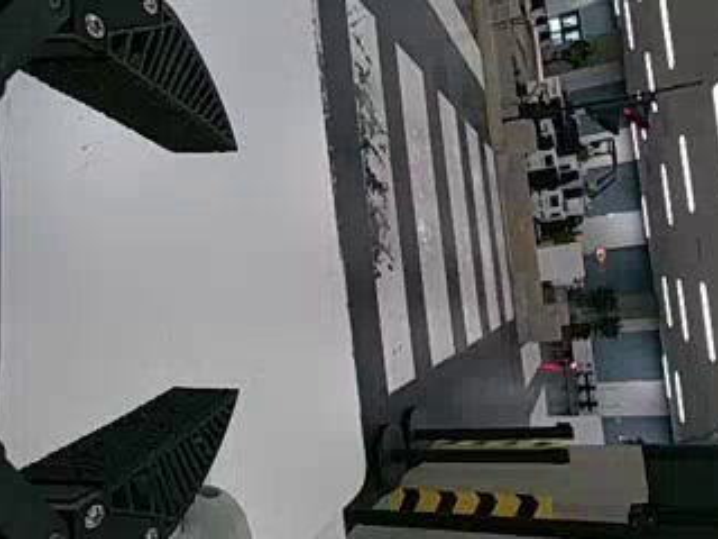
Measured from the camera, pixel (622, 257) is 12.98 m away.
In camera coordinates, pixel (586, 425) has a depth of 6.71 m.
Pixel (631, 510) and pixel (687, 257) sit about 8.70 m from each other.
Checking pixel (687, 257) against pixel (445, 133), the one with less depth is pixel (445, 133).
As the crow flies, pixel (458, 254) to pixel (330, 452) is 3.65 m.
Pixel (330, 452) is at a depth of 0.65 m.
